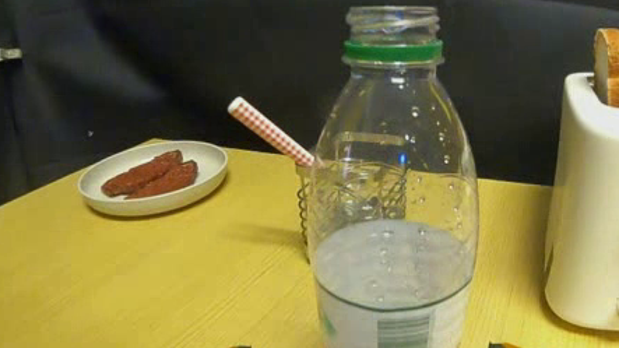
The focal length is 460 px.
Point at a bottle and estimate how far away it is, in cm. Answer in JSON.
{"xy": [390, 192], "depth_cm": 13.7}
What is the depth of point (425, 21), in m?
0.134
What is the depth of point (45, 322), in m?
0.280
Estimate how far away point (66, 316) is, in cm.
29.1
